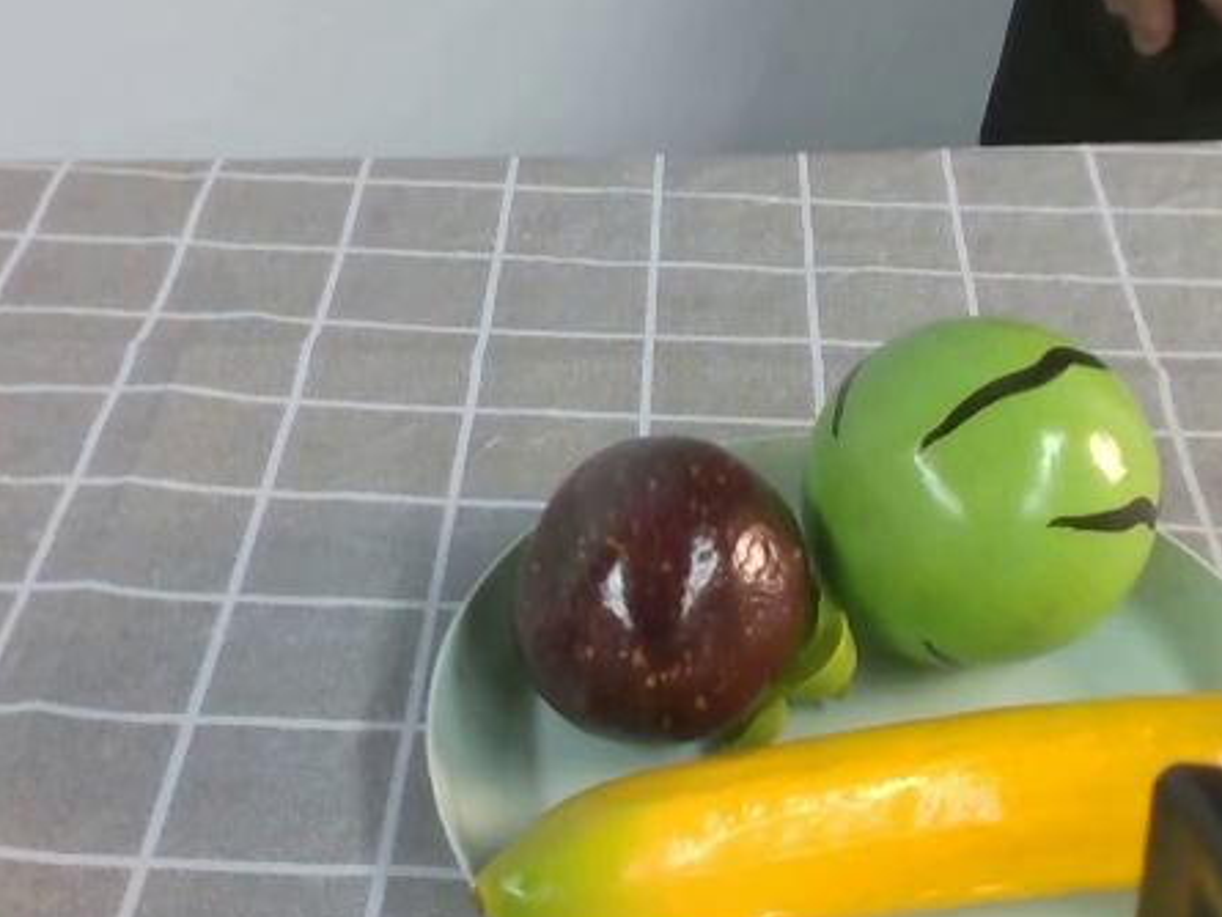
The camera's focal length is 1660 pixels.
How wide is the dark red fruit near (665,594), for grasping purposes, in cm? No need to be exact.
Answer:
6 centimetres, roughly.
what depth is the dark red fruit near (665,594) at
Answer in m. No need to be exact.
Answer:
Somewhere near 0.34 metres.
